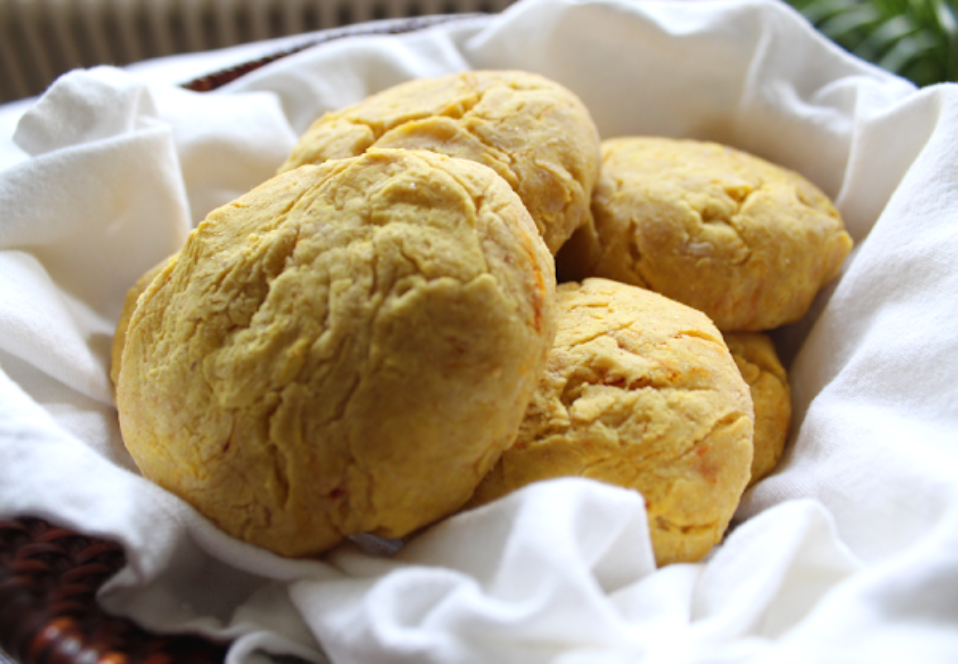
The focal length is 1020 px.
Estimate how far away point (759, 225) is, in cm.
22.0
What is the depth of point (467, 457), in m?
0.17
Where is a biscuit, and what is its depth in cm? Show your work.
Position in the image: (340, 348)
Edge pixels: (146, 476), (532, 224)
Apparent size = √((532 - 146)² + (476 - 224)²) = 461 px
True size ≈ 7.7 cm
Distance = focal length × true size / apparent size = 1020 × 7.7 / 461 = 17.0 cm
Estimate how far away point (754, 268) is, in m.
0.22
